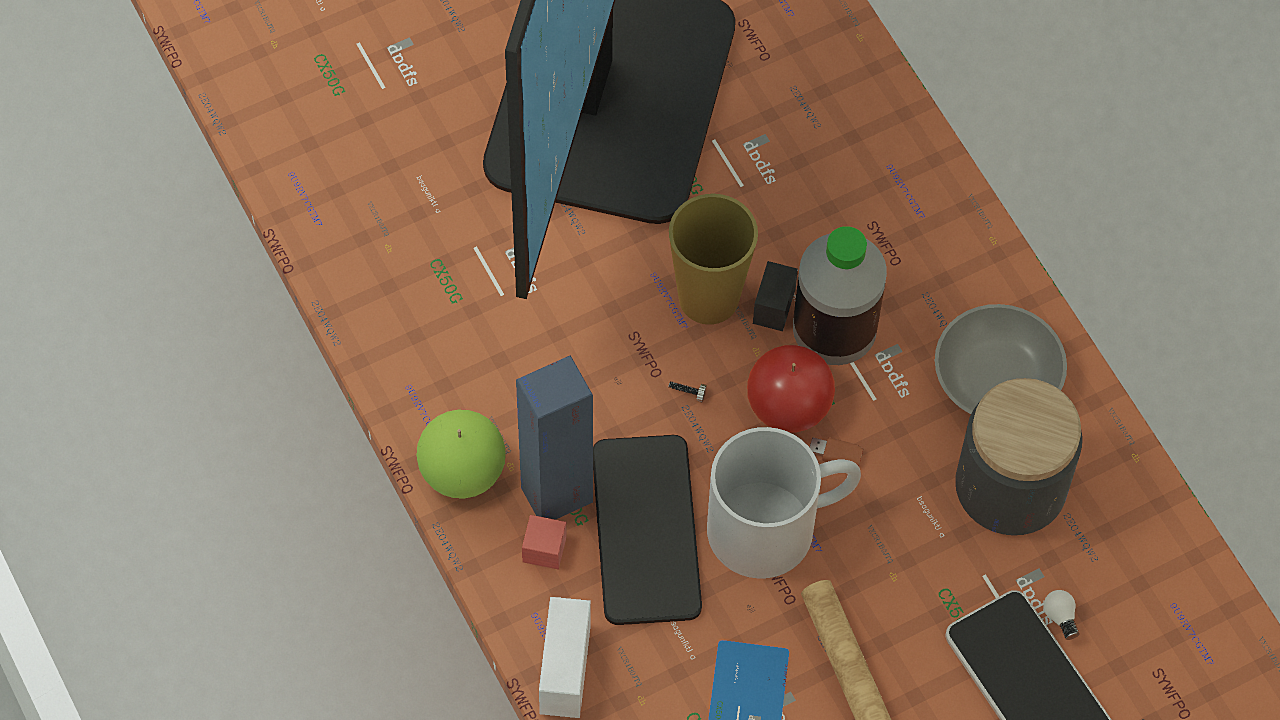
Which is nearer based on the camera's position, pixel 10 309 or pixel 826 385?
pixel 826 385

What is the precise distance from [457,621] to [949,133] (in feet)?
2.54

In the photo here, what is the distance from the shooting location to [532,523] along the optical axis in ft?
8.00

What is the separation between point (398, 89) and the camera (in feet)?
8.68

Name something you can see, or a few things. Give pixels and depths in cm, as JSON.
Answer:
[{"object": "cup", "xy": [711, 255], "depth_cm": 254.6}, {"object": "box", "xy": [565, 657], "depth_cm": 236.8}]

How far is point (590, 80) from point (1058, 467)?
464mm

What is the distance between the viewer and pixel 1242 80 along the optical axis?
339.3 cm

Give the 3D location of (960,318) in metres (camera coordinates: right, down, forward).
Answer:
(0.252, -0.033, 2.527)

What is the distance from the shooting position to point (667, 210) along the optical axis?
2585 mm

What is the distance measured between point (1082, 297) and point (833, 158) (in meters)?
0.72

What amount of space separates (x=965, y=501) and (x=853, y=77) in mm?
400

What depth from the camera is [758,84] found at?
2.65 m

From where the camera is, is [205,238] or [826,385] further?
[205,238]

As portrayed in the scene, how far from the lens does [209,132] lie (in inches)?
103.33

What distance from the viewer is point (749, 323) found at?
255.1 centimetres

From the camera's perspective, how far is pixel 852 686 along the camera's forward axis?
7.834ft

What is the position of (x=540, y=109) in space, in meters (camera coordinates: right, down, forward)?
(-0.069, -0.175, 2.240)

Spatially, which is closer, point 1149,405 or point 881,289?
point 881,289
